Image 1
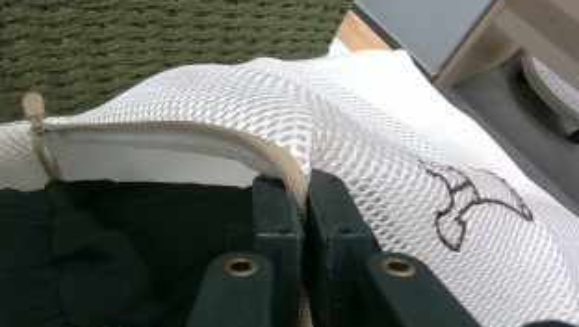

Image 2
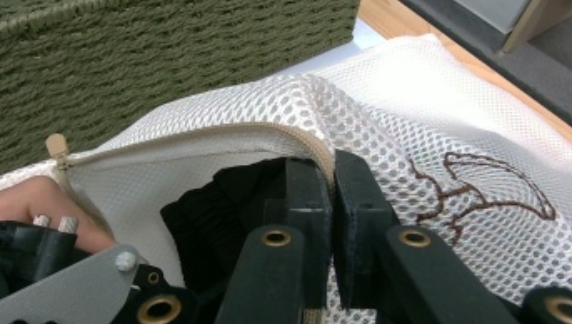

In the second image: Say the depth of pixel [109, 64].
~244mm
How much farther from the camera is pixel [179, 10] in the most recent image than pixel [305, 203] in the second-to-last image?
147mm
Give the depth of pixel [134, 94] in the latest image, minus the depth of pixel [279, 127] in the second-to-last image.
138mm
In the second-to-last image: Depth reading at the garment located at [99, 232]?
~178mm
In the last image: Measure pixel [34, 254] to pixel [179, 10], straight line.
~183mm
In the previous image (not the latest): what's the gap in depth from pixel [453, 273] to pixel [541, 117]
~1532mm
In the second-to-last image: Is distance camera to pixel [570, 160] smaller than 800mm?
no
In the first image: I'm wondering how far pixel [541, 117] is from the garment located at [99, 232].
~1888mm
